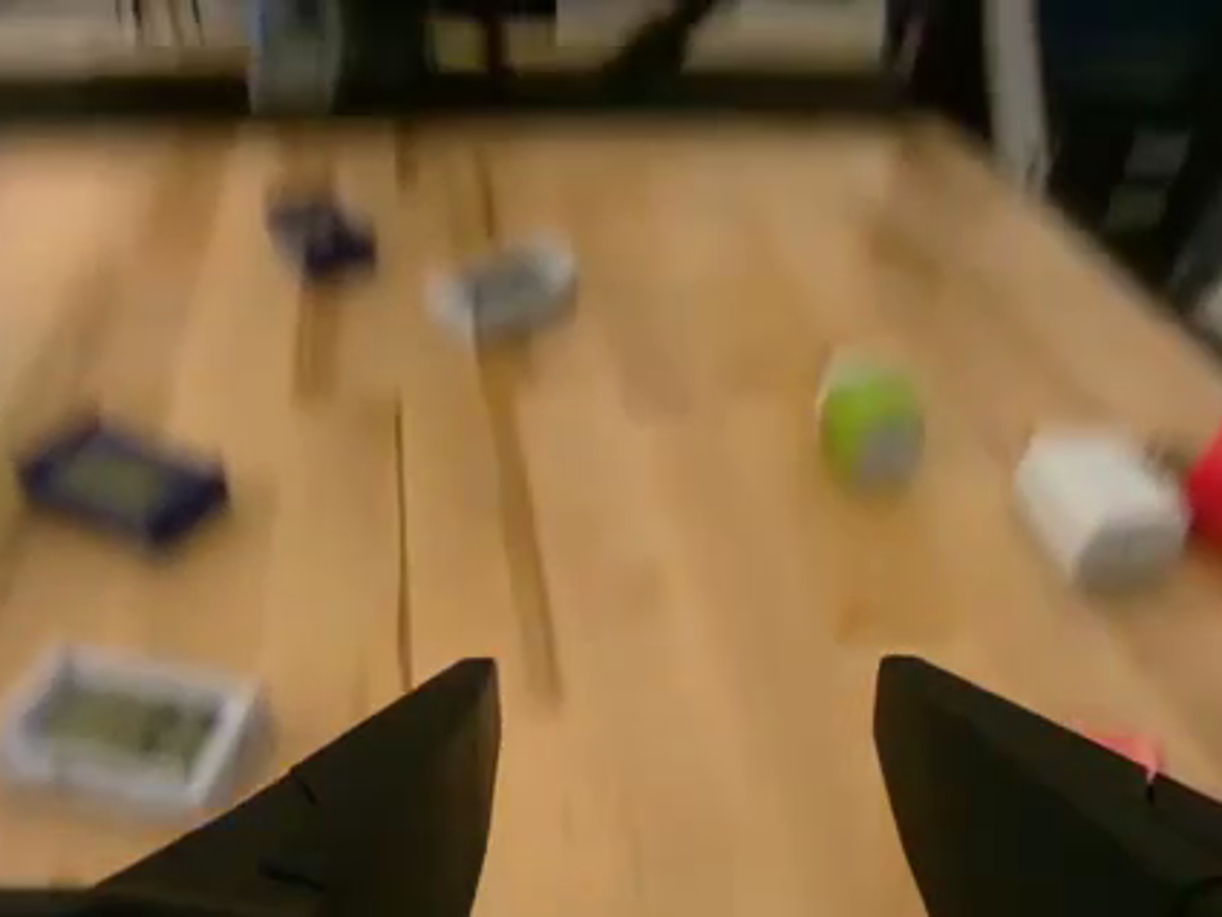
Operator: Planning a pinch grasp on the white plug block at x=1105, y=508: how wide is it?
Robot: 6.2 centimeters
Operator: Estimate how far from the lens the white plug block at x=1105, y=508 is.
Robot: 30.1 centimeters
